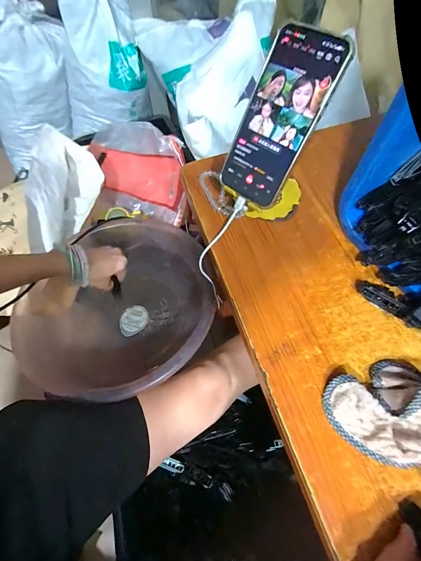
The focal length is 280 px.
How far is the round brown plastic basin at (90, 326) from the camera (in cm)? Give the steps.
Opposite edges: (12, 310), (216, 309)
Real size across the line of sight ≈ 40.6 cm
Size in the image = √((216 − 12)² + (310 − 309)²) = 204 px
Depth = focal length × real size ÷ size in the image = 280 × 40.6 ÷ 204 = 55.7 cm
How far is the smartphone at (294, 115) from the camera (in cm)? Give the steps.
Opposite edges: (323, 30), (239, 196)
Real size across the line of sight ≈ 20.4 cm
Size in the image = √((323 − 239)² + (196 − 30)²) = 186 px
Depth = focal length × real size ÷ size in the image = 280 × 20.4 ÷ 186 = 30.7 cm
